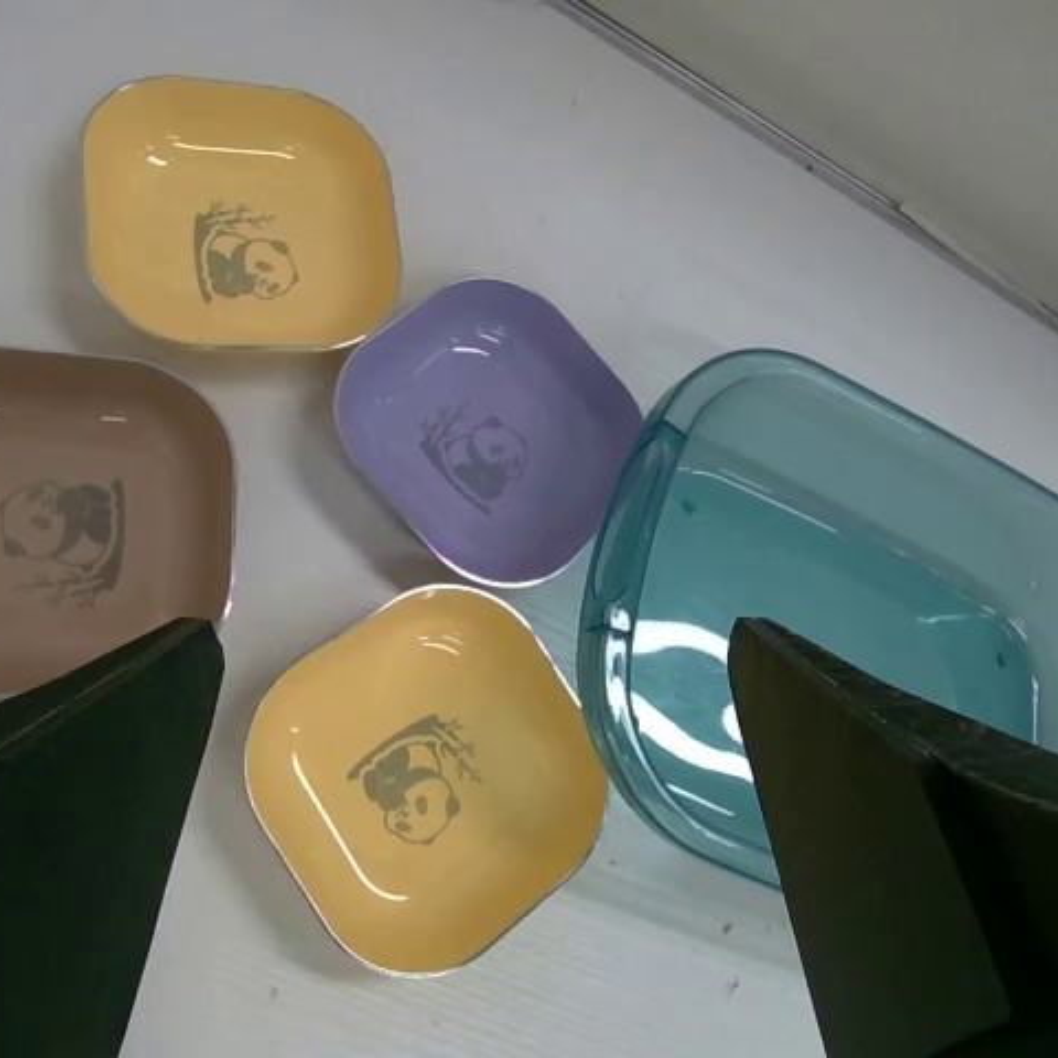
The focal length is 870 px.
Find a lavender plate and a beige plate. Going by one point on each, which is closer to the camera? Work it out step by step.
Lavender plate: pixel (490, 424), depth ≈ 45.4 cm
Beige plate: pixel (426, 781), depth ≈ 39.5 cm
Comparison: 39.5 < 45.4
Closer to the camera: beige plate
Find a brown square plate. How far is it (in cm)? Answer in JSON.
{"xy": [36, 501], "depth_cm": 36.8}
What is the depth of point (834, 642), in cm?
49.5
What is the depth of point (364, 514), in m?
0.419
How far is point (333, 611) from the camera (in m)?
0.402
